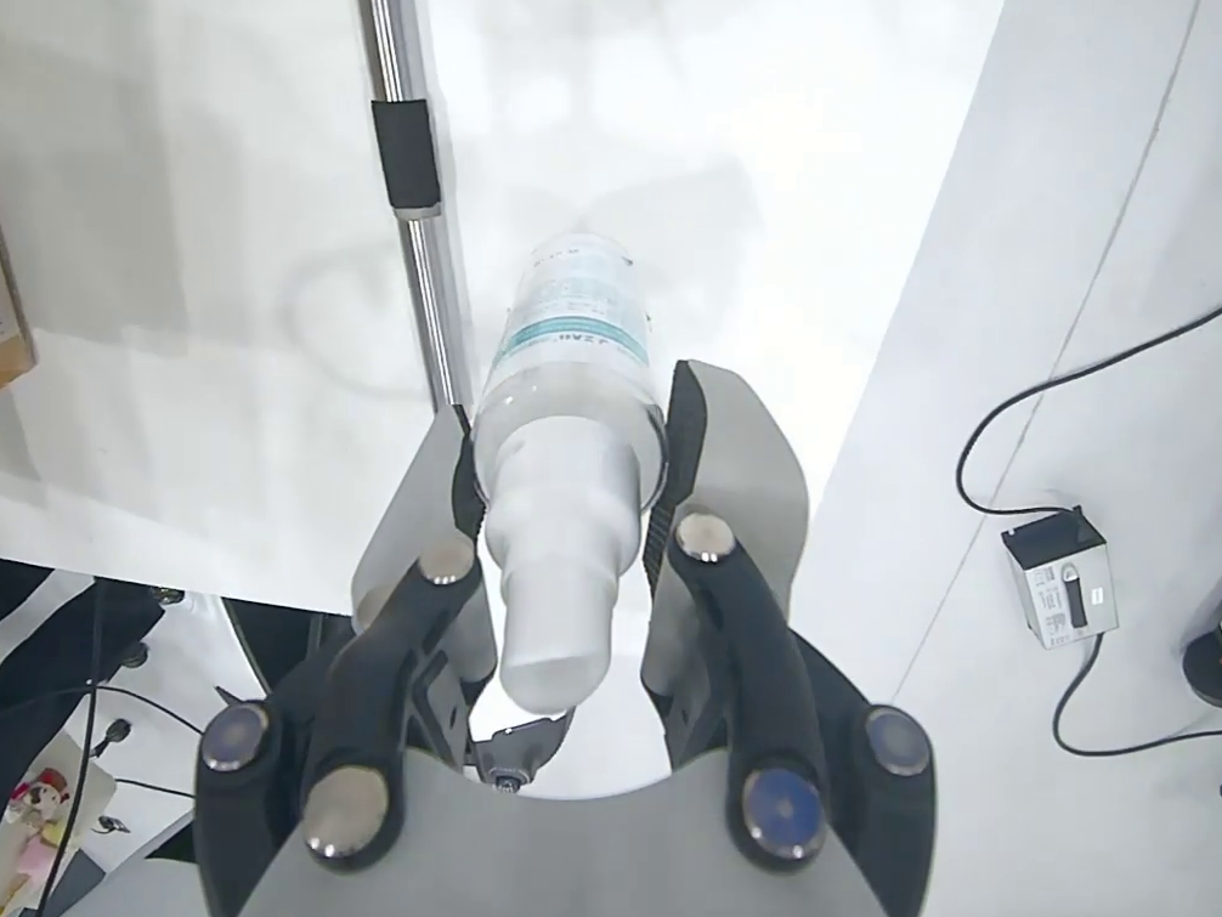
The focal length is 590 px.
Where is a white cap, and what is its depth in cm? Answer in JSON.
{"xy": [563, 525], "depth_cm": 8.5}
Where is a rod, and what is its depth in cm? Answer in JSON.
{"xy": [417, 209], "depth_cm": 20.6}
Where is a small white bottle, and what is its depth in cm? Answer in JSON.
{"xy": [567, 386], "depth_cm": 10.4}
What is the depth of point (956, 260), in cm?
76.3
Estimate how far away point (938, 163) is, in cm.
19.4
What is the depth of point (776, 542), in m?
0.09
